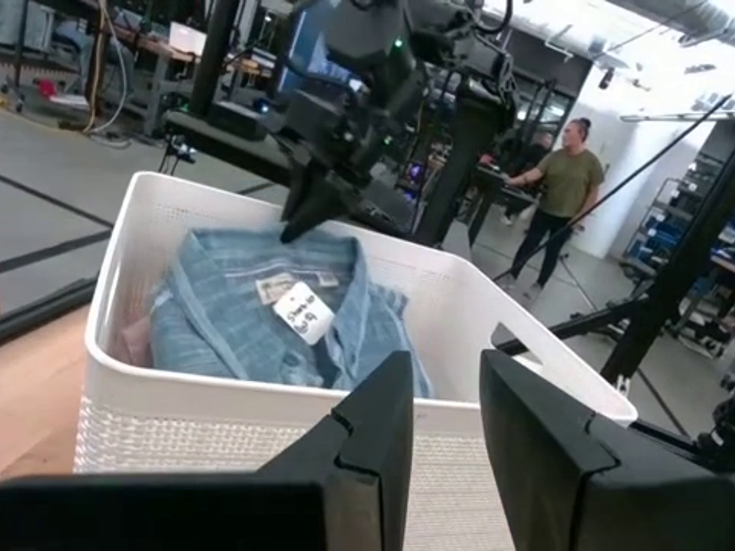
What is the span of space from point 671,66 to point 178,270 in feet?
20.998

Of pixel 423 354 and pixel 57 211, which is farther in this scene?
pixel 57 211

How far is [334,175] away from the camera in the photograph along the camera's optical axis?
452 millimetres

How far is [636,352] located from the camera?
2.486ft

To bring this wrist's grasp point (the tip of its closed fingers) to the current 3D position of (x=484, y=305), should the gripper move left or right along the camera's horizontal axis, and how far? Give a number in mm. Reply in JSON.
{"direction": "right", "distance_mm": 117}

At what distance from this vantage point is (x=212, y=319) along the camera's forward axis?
38.6 cm

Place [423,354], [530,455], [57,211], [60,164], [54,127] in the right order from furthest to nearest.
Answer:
[54,127] > [60,164] > [57,211] > [423,354] > [530,455]

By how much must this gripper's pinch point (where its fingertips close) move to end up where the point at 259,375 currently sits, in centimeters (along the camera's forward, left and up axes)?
(26.4, 9.6, -5.4)

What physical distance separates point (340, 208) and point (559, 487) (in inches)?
16.13

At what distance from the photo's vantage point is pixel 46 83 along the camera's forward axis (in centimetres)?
472.8

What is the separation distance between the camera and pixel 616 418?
34.5cm

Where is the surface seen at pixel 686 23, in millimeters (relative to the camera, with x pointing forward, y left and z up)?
(4311, -2890, 2284)

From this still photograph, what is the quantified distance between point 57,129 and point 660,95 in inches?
236.02

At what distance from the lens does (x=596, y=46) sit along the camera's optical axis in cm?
536.5

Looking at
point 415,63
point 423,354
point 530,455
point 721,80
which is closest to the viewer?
point 530,455

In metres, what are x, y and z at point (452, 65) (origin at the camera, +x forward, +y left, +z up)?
(0.463, -0.080, 0.198)

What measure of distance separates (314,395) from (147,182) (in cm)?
26.7

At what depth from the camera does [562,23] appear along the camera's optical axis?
5350 mm

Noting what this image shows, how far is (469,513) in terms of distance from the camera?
33.8 centimetres

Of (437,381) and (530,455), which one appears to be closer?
(530,455)

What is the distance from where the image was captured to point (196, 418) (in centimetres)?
22.5

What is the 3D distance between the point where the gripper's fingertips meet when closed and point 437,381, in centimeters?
50.3

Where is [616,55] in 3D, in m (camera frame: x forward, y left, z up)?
(5.410, -2.798, 2.473)

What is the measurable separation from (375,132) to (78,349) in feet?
1.257

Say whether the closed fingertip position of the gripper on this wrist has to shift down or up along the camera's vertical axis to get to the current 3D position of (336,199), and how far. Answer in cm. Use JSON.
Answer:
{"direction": "up", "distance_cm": 8.9}

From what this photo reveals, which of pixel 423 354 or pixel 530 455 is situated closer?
pixel 530 455

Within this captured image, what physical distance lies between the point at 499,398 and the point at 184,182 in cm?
39.9
